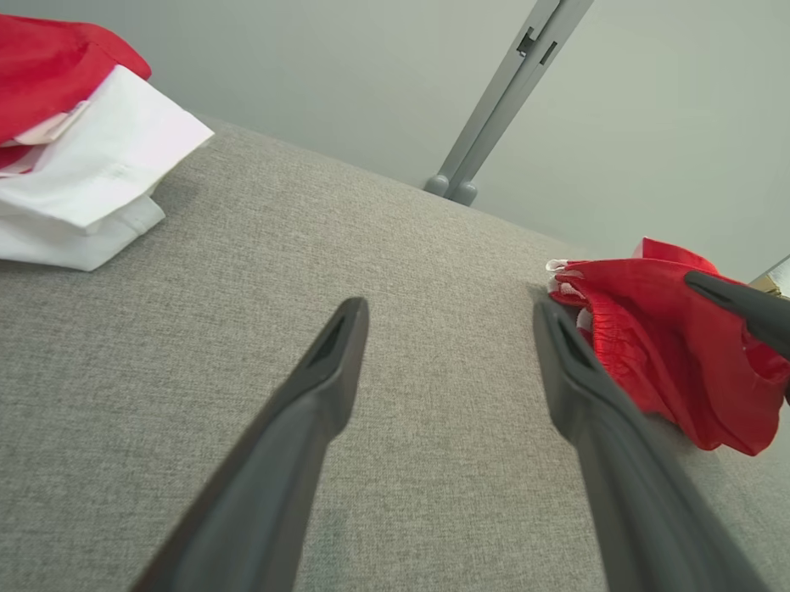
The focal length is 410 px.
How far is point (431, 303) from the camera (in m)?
0.265
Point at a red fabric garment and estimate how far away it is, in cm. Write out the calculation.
Location: (700, 374)
Edge pixels: (615, 260), (762, 449)
Apparent span = sqrt((762 - 615)^2 + (449 - 260)^2) = 239 px
Physical span: about 15.8 cm
Distance from the camera = focal length * physical span / apparent span = 410 * 15.8 / 239 = 27.1 cm
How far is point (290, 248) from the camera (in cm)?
23.9
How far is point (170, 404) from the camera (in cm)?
15.8
